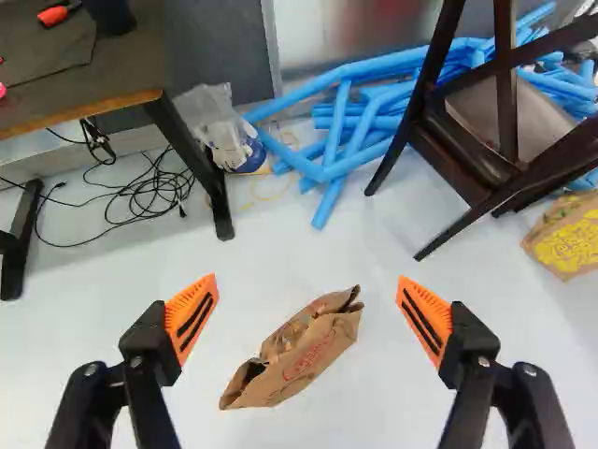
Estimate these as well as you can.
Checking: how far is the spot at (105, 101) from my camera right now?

36.3 centimetres

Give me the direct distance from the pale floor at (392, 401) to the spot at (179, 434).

69.6 centimetres

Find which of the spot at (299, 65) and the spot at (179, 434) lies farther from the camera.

The spot at (299, 65)

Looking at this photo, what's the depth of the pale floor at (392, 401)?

72.4 centimetres

